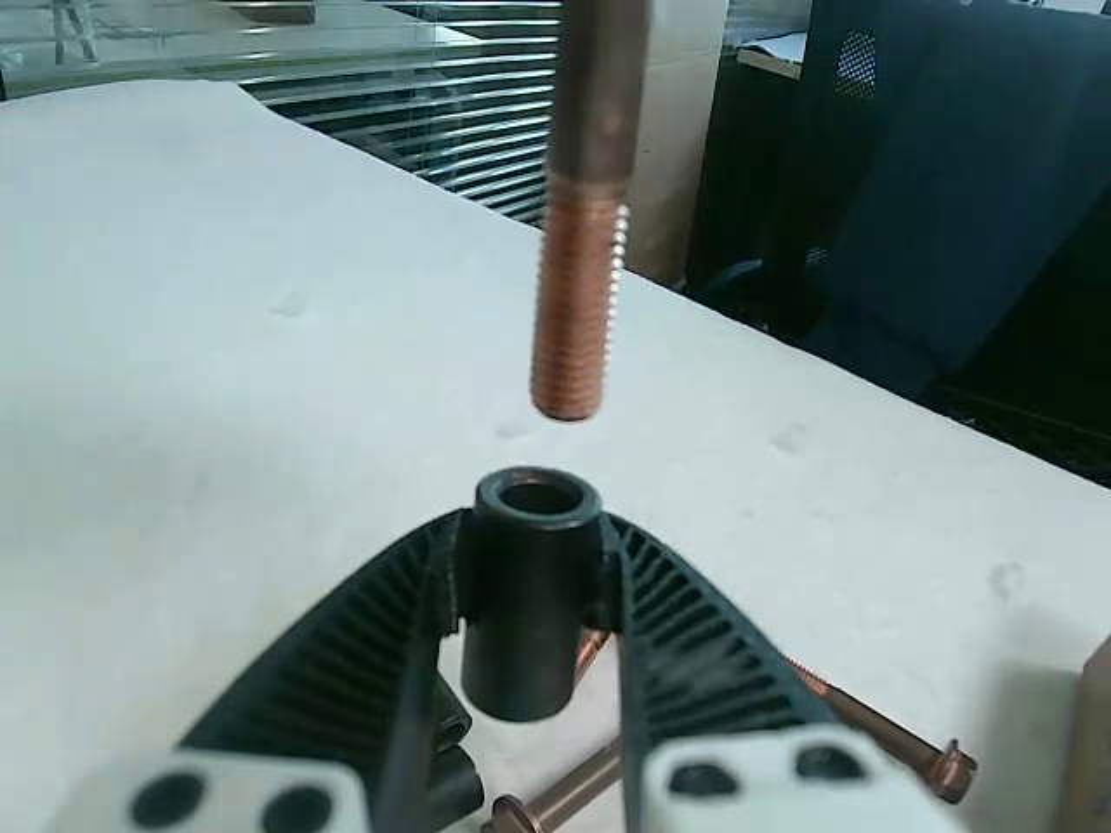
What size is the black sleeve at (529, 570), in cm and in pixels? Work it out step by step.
Real size ≈ 4.3 cm
Endpoints: (484, 713), (561, 471)
Size in the image = sqrt((561 - 484)^2 + (713 - 471)^2) = 254 px
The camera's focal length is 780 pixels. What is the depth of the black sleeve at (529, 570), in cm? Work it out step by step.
Depth = focal length * real size / size in the image = 780 * 4.3 / 254 = 13.2 cm
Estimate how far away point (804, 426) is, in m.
0.421
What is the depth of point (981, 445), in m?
0.438
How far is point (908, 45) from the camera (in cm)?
46.2
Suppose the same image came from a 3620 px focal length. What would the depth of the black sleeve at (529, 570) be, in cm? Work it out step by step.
Depth = focal length * real size / size in the image = 3620 * 4.3 / 254 = 61.3 cm
